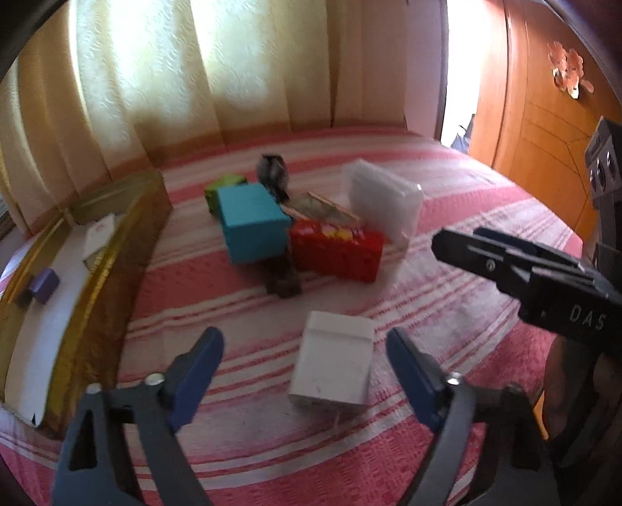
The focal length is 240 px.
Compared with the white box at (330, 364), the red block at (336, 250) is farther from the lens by 2.0 inches.
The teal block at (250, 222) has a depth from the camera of 5.6 inches.
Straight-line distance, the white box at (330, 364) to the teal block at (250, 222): 3.7 inches.
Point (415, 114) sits 23.8 inches from the camera.
